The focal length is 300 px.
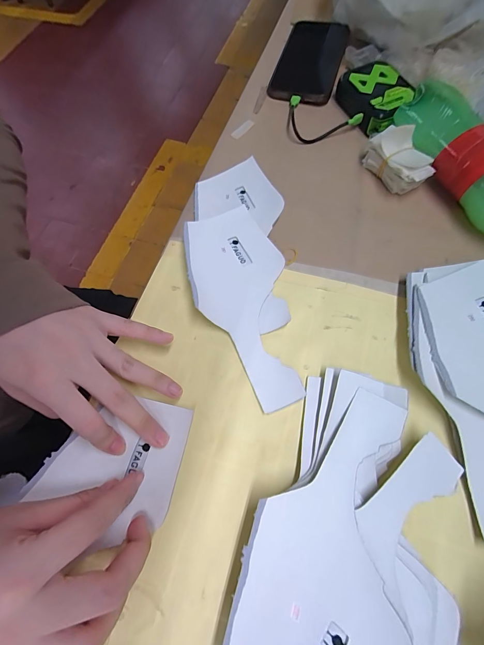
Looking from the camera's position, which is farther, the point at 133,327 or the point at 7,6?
the point at 7,6

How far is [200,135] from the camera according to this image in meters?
1.46

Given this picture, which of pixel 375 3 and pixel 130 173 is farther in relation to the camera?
pixel 130 173

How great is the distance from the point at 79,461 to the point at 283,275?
0.23 metres

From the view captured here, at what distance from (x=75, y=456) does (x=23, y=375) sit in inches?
2.95

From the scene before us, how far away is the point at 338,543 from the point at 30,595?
164 millimetres

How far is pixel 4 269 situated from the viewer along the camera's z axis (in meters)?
0.21

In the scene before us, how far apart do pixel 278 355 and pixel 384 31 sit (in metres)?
0.41

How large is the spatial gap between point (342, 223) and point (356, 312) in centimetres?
10.2

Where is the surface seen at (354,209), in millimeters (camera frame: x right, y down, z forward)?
(117, -117, 310)

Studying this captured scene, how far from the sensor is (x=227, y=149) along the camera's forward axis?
48.2 centimetres

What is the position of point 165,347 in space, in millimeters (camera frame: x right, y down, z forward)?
(-67, 22, 261)

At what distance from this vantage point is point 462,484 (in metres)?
0.21

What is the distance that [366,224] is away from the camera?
30.3 cm

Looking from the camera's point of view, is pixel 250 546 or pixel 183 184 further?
pixel 183 184

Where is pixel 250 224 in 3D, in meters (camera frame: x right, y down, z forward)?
(0.008, -0.099, 0.300)

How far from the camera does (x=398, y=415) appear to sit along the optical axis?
20.9 centimetres

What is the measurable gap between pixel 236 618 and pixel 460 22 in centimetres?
53.0

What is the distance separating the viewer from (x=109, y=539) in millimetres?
204

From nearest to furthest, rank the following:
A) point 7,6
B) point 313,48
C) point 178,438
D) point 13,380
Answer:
1. point 13,380
2. point 178,438
3. point 313,48
4. point 7,6

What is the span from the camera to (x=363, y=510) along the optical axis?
0.19 meters

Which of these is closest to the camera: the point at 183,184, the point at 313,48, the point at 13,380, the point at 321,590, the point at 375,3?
the point at 321,590

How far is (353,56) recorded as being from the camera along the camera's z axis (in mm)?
381
